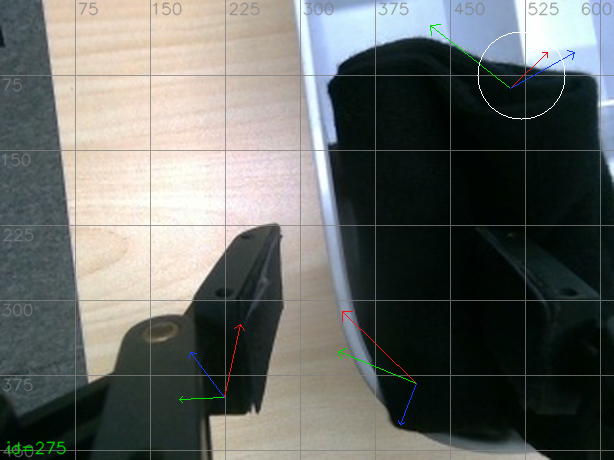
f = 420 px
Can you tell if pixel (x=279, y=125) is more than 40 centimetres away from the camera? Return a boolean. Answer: false
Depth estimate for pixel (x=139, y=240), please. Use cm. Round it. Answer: 18
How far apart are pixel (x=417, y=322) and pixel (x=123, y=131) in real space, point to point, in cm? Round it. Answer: 15
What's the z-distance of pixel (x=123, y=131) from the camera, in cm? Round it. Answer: 18
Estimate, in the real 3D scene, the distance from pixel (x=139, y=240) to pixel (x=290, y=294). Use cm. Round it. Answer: 7
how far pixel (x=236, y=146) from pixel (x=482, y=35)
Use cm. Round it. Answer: 10
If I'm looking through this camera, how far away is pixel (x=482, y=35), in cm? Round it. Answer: 14
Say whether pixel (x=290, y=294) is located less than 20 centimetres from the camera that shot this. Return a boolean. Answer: true
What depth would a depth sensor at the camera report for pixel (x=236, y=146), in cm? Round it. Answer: 17
